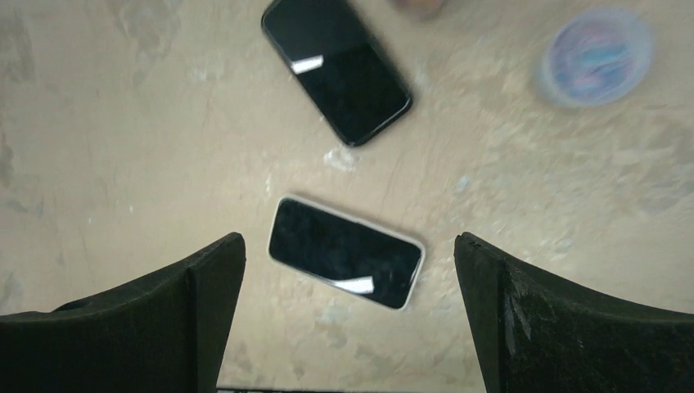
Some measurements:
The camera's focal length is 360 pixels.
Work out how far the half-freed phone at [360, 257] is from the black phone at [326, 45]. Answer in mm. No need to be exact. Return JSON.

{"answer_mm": 192}

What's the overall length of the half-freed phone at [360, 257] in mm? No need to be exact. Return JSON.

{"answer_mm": 146}

